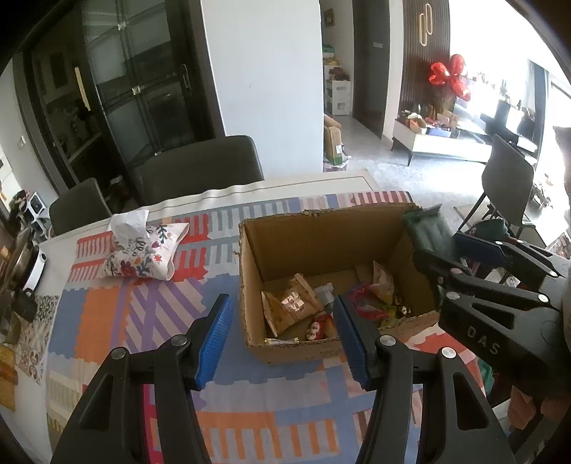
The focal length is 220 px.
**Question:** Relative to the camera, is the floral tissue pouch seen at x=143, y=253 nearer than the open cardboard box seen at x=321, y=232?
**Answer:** no

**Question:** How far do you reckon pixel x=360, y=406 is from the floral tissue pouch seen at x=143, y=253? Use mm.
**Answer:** 447 mm

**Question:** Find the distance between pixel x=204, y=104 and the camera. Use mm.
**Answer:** 1038 mm

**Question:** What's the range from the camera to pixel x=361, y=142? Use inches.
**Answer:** 89 in

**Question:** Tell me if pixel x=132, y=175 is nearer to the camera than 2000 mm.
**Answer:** yes

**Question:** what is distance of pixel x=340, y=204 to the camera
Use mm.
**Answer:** 476 mm

